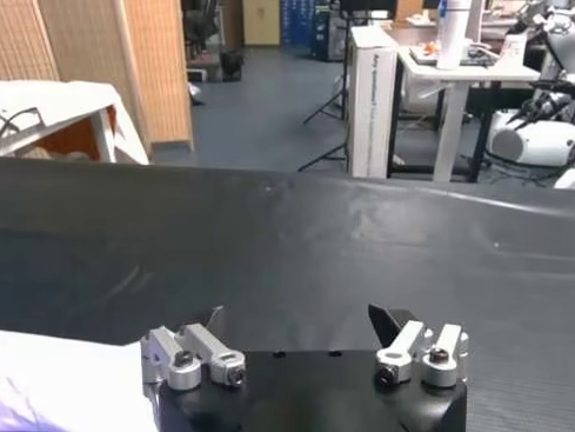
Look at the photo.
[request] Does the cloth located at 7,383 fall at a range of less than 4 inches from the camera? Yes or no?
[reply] No.
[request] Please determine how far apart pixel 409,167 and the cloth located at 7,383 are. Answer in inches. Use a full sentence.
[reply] Between pixel 409,167 and the cloth located at 7,383, the distance is 93 inches.
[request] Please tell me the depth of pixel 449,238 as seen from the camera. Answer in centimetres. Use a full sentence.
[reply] Pixel 449,238 lies at roughly 43 centimetres from the camera.
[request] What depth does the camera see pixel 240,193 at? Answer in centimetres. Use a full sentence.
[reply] Pixel 240,193 lies at roughly 53 centimetres from the camera.
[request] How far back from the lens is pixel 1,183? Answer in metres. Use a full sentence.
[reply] Pixel 1,183 appears at a camera distance of 0.58 metres.
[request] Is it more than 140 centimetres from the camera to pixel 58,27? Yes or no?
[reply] Yes.
